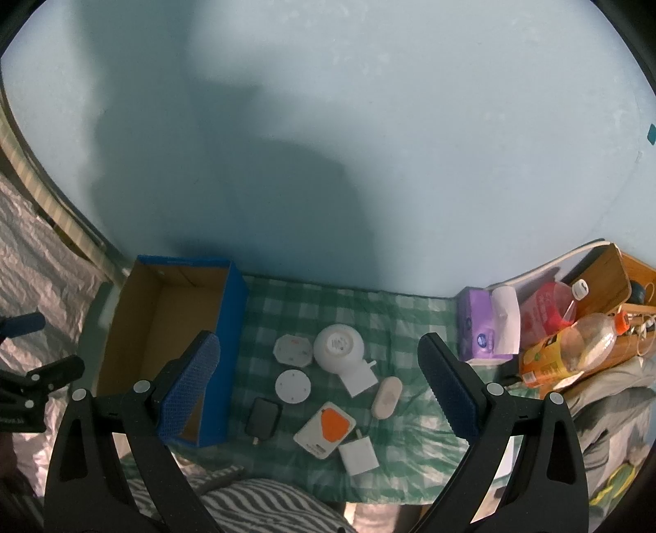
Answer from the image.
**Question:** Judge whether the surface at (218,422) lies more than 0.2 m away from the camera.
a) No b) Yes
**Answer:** b

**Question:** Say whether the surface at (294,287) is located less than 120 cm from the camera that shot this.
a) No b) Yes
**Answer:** b

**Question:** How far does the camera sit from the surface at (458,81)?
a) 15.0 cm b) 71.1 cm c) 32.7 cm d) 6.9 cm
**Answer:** a

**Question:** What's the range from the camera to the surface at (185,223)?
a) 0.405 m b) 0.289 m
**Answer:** a

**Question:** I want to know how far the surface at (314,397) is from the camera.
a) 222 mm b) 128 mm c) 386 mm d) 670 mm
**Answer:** c

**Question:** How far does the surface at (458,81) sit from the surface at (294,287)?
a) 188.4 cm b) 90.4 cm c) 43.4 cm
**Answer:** c

